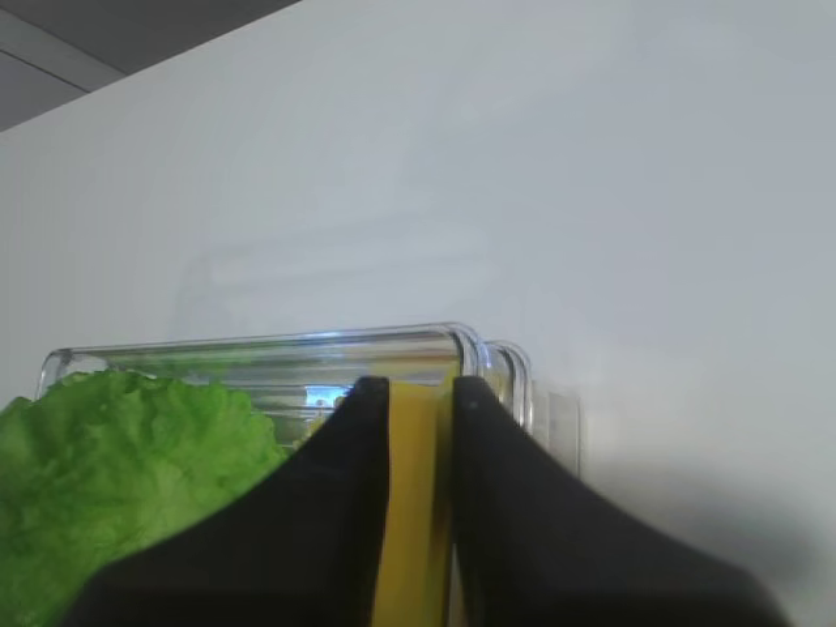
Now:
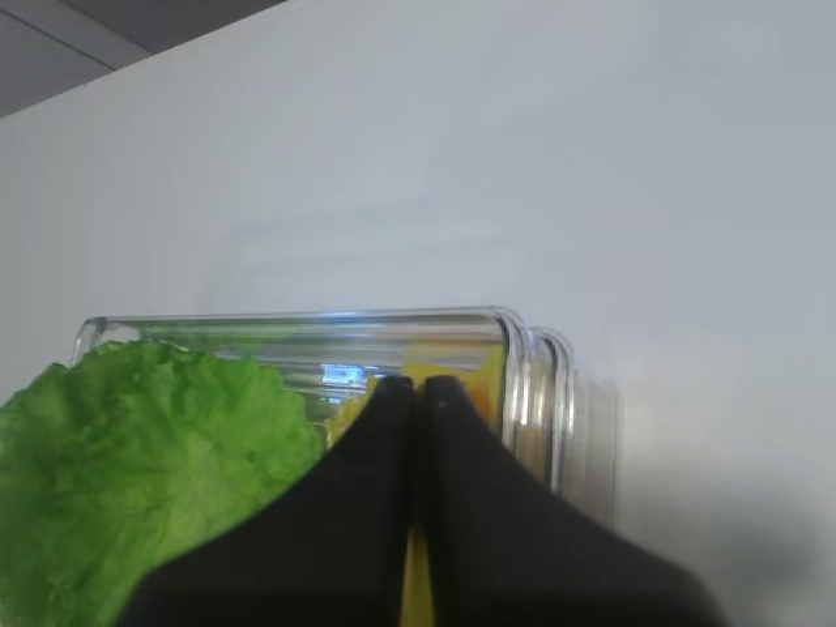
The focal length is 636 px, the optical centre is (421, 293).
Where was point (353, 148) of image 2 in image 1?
[316, 170]
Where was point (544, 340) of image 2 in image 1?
[501, 353]
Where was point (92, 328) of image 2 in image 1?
[56, 360]
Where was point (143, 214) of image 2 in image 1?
[109, 243]
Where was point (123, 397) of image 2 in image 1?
[90, 428]
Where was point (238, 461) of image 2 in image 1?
[208, 488]
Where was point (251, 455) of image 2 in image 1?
[221, 480]
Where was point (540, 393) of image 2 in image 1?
hidden
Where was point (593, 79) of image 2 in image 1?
[544, 96]
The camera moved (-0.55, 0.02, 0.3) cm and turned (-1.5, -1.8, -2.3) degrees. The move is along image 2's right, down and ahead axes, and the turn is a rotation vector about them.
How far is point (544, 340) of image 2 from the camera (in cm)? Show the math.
Same point in image 1: (501, 353)
Lens distortion: small
Corrected for the turn = (501, 353) rotated by (1.5, 1.8, 2.3) degrees = (519, 340)
Disparity in x = 519 - 544 = -25 px
Pixels from centre = 519 - 421 = 98 px
Depth = (focal length * move right - pixels from centre * move ahead) / disparity = (636 * (-0.55) - 98 * 0.3) / (-25) = (-349.8 - 29.4) / (-25) = -379.2 / (-25) = 15.2 cm
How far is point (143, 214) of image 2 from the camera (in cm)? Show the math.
Same point in image 1: (109, 243)
Lens distortion: small
Corrected for the turn = (109, 243) rotated by (1.5, 1.8, 2.3) degrees = (135, 215)
Disparity in x = 135 - 143 = -8 px, too small to triangulate
Depth by eye ~ 39.6 cm
